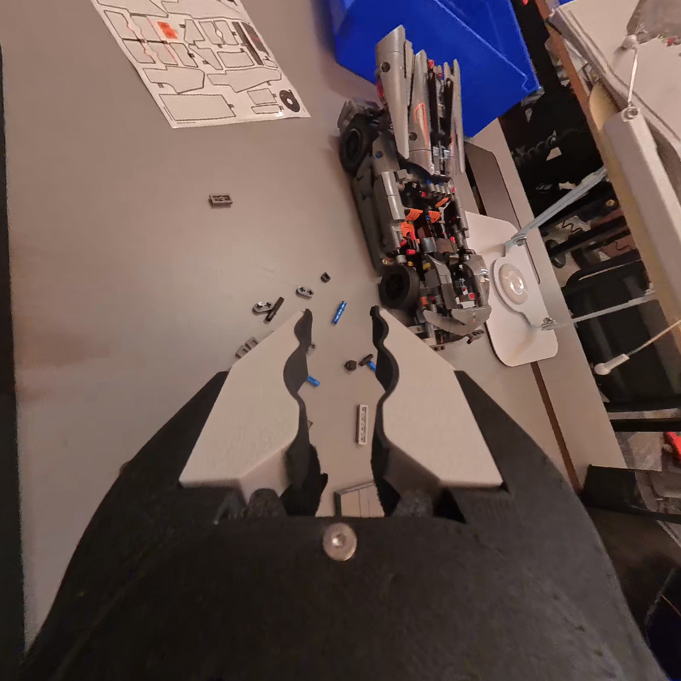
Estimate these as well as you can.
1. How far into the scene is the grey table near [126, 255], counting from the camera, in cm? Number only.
19.7
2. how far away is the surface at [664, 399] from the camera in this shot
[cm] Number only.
93.2
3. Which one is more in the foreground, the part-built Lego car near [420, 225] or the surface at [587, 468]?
part-built Lego car near [420, 225]
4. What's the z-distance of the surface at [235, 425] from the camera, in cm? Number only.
7.4
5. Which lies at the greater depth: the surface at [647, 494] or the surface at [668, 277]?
surface at [647, 494]
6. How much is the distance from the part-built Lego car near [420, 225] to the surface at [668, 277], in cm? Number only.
22.6
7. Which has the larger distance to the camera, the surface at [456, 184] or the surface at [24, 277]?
surface at [456, 184]
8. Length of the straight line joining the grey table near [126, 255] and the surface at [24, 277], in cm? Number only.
5.2
